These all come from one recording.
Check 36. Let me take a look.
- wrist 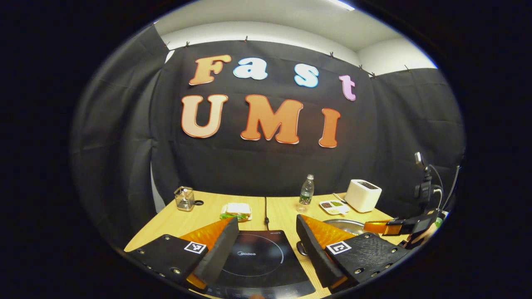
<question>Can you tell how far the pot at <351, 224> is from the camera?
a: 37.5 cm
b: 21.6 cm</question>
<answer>a</answer>
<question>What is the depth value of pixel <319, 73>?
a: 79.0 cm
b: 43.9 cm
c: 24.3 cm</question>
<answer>a</answer>
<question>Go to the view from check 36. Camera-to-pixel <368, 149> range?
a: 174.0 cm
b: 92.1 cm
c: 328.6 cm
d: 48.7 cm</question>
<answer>b</answer>
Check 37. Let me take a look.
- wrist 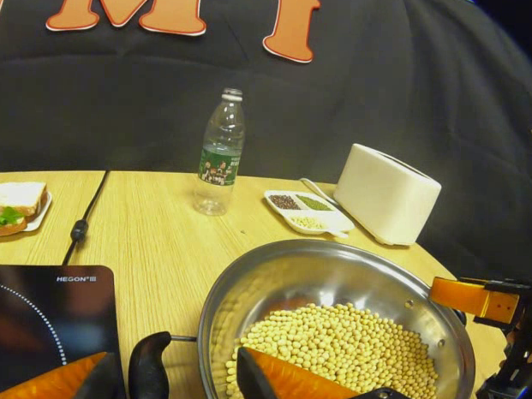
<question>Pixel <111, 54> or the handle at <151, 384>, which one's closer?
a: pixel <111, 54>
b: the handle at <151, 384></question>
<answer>b</answer>
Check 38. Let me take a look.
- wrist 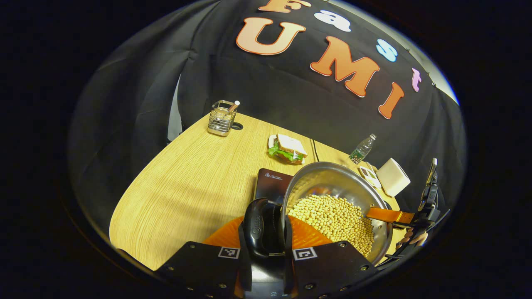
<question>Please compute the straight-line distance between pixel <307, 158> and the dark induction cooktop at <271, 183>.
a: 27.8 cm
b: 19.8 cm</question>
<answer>a</answer>
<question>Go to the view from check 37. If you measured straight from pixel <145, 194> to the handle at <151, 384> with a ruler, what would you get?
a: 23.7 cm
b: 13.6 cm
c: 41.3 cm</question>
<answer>c</answer>
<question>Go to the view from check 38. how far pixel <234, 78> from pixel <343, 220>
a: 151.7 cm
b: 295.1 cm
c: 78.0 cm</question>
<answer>c</answer>
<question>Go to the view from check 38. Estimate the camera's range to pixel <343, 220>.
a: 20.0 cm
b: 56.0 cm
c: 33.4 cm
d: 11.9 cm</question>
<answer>a</answer>
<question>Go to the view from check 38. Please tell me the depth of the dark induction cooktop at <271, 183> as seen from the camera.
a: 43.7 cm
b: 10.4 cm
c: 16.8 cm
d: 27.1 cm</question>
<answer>d</answer>
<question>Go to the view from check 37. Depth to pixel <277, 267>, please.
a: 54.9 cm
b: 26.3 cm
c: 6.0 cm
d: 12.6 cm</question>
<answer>b</answer>
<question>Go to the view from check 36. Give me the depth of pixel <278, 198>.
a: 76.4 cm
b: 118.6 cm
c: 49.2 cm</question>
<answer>a</answer>
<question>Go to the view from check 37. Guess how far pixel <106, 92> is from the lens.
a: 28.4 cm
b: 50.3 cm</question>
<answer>b</answer>
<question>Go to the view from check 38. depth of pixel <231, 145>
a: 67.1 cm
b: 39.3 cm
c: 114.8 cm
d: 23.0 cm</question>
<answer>b</answer>
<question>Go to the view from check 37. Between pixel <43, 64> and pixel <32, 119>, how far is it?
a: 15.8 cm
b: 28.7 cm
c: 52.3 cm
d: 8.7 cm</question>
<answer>a</answer>
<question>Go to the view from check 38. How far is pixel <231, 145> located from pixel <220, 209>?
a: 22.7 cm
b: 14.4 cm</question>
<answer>a</answer>
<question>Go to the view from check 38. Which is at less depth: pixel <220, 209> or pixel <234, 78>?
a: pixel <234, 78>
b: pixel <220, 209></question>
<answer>b</answer>
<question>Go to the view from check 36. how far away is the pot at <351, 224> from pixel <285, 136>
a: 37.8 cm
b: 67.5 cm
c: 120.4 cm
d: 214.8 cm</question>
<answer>b</answer>
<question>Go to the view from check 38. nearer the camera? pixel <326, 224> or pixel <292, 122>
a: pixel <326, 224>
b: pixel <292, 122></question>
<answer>a</answer>
